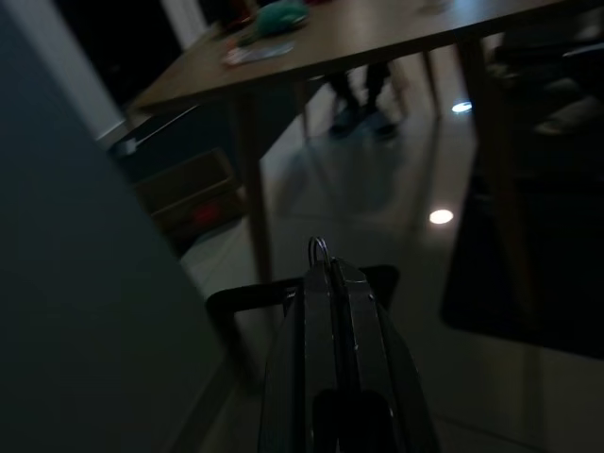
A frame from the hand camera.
Is the point at (336, 359) nearer the camera than the point at (219, 433) is?
Yes

Estimate how far the point at (447, 33) lies from the point at (336, 359) in the physical scene.
About 51.8 centimetres

From where this photo was taken, how far away is the point at (213, 88)?
About 56.4 centimetres

